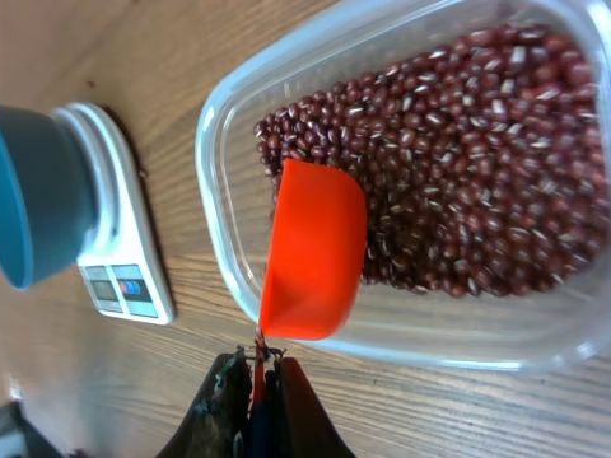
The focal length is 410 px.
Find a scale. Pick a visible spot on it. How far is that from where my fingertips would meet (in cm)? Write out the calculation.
Where the fingertips would meet: pixel (269, 378), depth ~ 9.5 cm
Scale: pixel (119, 265), depth ~ 39.9 cm
Ahead = object depth - fingertip depth = 39.9 - 9.5 = 30.4 cm
Right of the fingertips ~ -14.6 cm
Down from the fingertips ~ 0.2 cm
Straight-line distance = sqrt(ahead**2 + right**2 + down**2) = sqrt(30.4**2 + (-14.6)**2 + 0.2**2) = 33.7 cm
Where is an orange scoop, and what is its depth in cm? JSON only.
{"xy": [320, 218], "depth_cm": 12.7}
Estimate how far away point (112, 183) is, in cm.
35.7
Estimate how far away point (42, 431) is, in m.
0.932
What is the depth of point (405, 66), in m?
0.155
